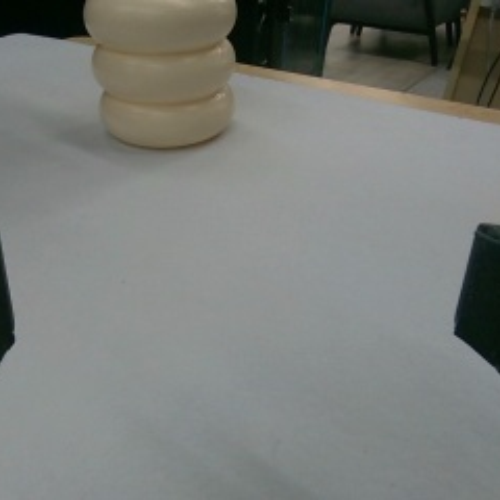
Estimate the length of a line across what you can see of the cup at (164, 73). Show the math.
Actual size ≈ 9.2 cm
Edges: (94, 73), (230, 73)
Size in pixels = 230 − 94 = 136 px
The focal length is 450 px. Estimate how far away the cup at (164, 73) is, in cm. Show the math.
Depth = focal length × actual size ÷ size in pixels = 450 × 9.2 ÷ 136 = 30.4 cm
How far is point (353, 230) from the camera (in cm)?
24.1
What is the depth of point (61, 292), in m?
0.21
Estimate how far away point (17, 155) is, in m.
0.33
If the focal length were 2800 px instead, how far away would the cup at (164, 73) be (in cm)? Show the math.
Depth = focal length × actual size ÷ size in pixels = 2800 × 9.2 ÷ 136 = 189.4 cm
